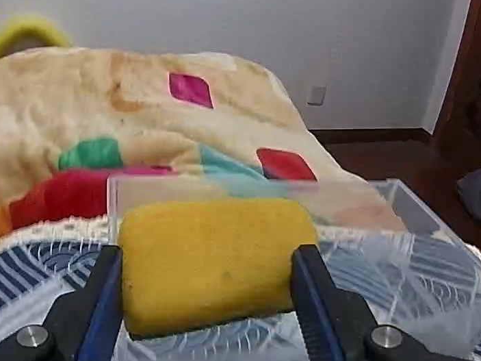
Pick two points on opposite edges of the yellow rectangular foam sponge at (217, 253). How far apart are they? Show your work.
True size ≈ 3.7 cm
Edges: (214, 198), (223, 323)
Apparent size = √((223 − 214)² + (323 − 198)²) = 125 px
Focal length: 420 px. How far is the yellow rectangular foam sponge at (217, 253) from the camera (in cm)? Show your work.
Distance = focal length × true size ÷ apparent size = 420 × 3.7 ÷ 125 = 12.4 cm
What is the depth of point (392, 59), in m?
2.001
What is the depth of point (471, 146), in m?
1.972
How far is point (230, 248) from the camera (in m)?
0.120
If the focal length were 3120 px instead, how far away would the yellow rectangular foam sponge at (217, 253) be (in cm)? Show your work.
Distance = focal length × true size ÷ apparent size = 3120 × 3.7 ÷ 125 = 92.4 cm
